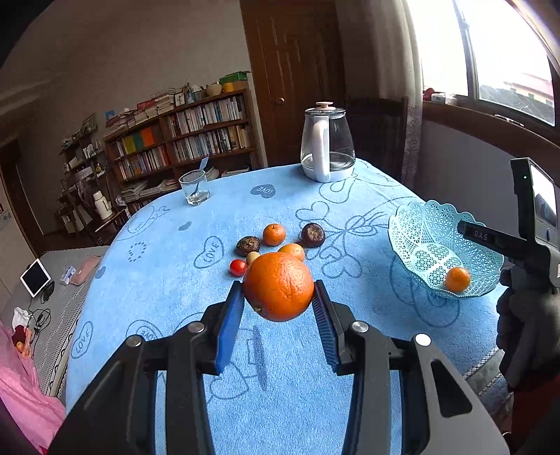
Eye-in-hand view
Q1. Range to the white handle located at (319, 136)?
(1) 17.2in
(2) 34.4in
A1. (1)

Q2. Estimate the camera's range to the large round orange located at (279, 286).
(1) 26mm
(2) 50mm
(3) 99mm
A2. (3)

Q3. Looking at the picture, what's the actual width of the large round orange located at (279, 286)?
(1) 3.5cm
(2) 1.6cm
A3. (1)

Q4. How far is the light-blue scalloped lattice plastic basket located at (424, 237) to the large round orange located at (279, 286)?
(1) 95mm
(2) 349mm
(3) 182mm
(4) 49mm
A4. (2)

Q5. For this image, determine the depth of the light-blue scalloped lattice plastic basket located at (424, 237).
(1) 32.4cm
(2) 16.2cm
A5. (1)

